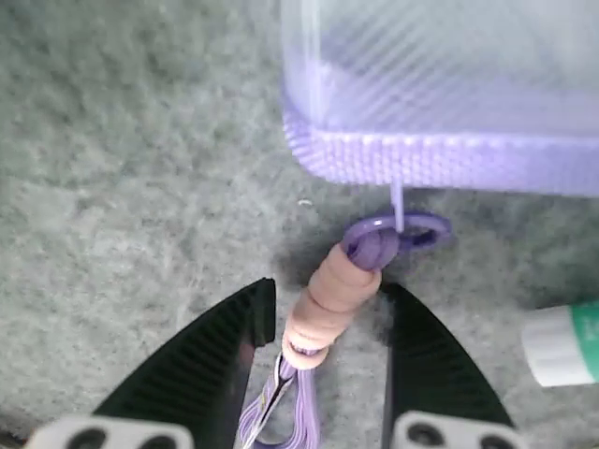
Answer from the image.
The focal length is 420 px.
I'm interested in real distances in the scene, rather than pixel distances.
(1) What is the Euclidean distance between the spot at pixel column 121, row 99 and the spot at pixel column 372, row 108?
Solution: It's about 2.3 inches.
(2) How far is the spot at pixel column 372, row 343 from the spot at pixel column 107, row 360?
Solution: Roughly 4.0 inches.
(3) Find the distance between the spot at pixel column 121, row 99 and the camera.
Solution: It's about 3.9 inches away.
(4) Compare the depth of the spot at pixel column 27, row 75 and the spot at pixel column 372, row 343; which is closer to the camera?
Solution: The spot at pixel column 27, row 75.
(5) depth from camera for the spot at pixel column 316, row 208
Solution: Approximately 4.3 inches.
(6) What's the z-distance of the spot at pixel column 372, row 108 from the camera?
Solution: About 3.6 inches.
